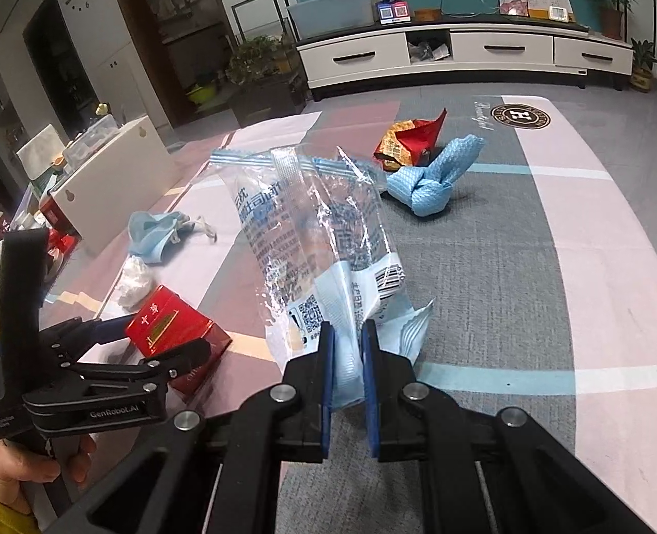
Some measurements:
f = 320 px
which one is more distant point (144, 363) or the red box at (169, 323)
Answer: the red box at (169, 323)
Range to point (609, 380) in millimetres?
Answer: about 122mm
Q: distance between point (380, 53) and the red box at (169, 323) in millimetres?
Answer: about 1735mm
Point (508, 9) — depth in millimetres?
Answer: about 1176mm
